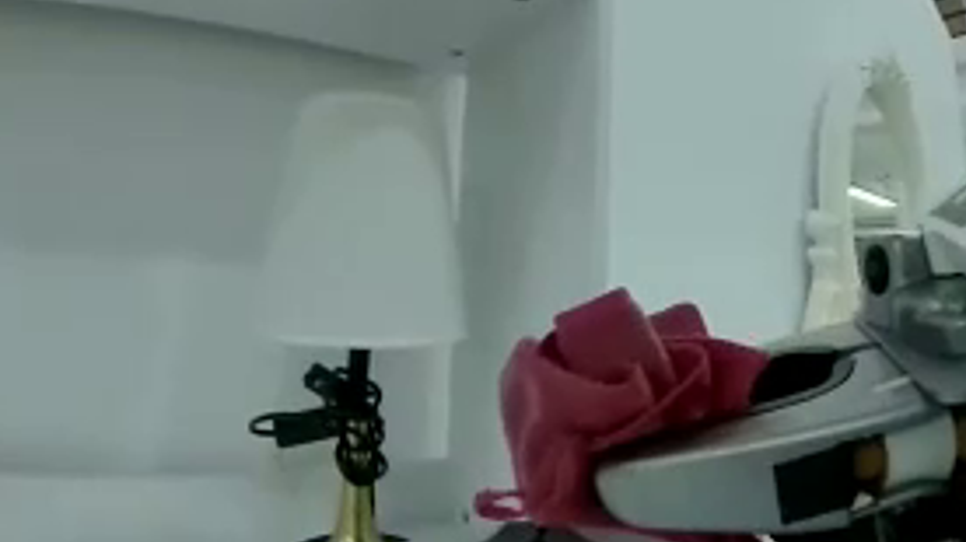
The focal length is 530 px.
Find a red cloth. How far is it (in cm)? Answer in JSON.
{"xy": [621, 372], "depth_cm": 16.2}
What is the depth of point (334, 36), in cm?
45.7
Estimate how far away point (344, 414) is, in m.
0.37
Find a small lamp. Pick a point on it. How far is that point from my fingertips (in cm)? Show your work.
Where the fingertips would meet: pixel (563, 517), depth ≈ 11.0 cm
Small lamp: pixel (358, 274), depth ≈ 31.7 cm
Ahead = object depth - fingertip depth = 31.7 - 11.0 = 20.7 cm
Right of the fingertips ≈ -11.2 cm
Down from the fingertips ≈ -5.4 cm
Distance = sqrt(ahead^2 + right^2 + down^2) = sqrt(20.7^2 + (-11.2)^2 + (-5.4)^2) = 24.1 cm
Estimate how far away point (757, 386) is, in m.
0.19
